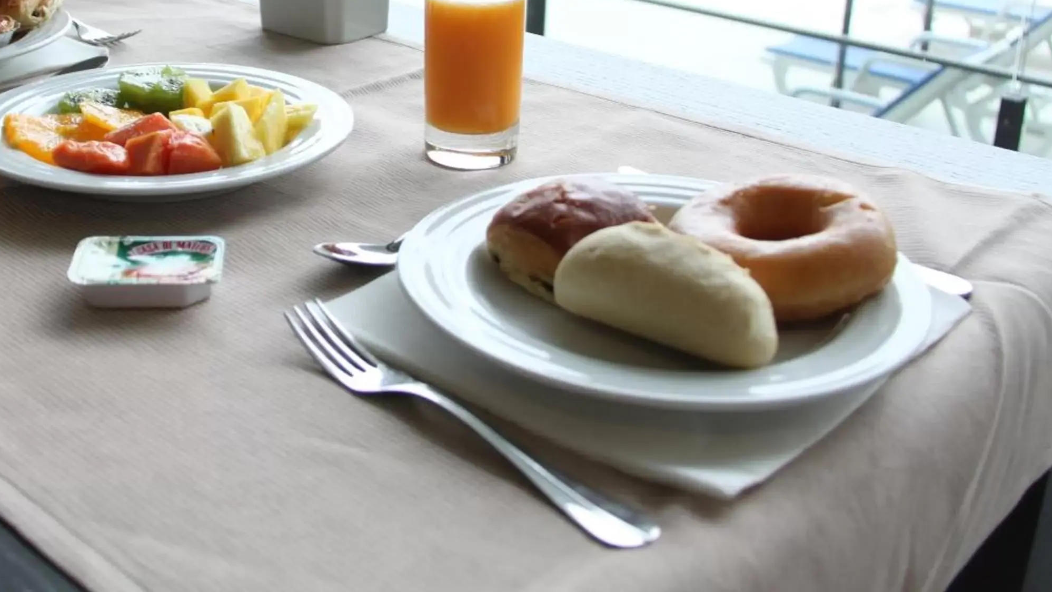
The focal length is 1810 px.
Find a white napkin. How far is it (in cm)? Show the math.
Pixel: (602, 421)
Opposite edges: (332, 307), (830, 430)
Size in pixels = sqrt((830 - 332)^2 + (430 - 307)^2) = 513 px
True size ≈ 22.7 cm
Distance from the camera = focal length * true size / size in pixels = 1810 * 22.7 / 513 = 80.1 cm
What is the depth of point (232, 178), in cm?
105.5
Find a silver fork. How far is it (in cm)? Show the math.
Pixel: (402, 383)
Opposite edges: (285, 313), (648, 544)
Size in pixels = sqrt((648 - 285)^2 + (544 - 313)^2) = 430 px
True size ≈ 19.5 cm
Distance from the camera = focal length * true size / size in pixels = 1810 * 19.5 / 430 = 82.1 cm
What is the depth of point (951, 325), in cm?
88.8
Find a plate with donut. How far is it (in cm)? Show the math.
Pixel: (673, 288)
Opposite edges: (398, 269), (929, 307)
Size in pixels = sqrt((929 - 398)^2 + (307 - 269)^2) = 532 px
True size ≈ 25.0 cm
Distance from the camera = focal length * true size / size in pixels = 1810 * 25.0 / 532 = 85.1 cm
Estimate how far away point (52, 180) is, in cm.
105.6
